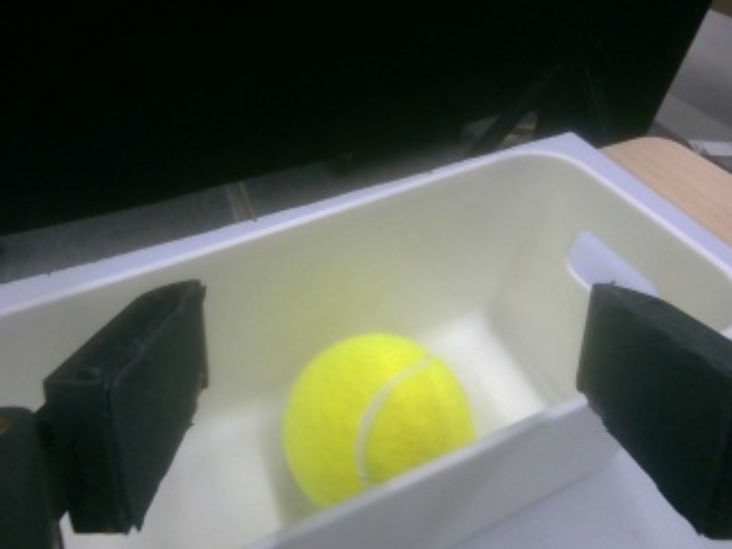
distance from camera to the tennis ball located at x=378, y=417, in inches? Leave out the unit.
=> 6
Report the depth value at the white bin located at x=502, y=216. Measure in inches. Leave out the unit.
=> 8
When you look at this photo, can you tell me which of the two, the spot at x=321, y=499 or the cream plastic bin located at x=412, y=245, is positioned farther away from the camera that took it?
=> cream plastic bin located at x=412, y=245
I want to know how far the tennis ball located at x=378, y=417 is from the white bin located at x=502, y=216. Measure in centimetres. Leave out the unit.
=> 10
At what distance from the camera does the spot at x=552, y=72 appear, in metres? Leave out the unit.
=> 1.28
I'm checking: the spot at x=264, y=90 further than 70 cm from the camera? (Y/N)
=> Y.
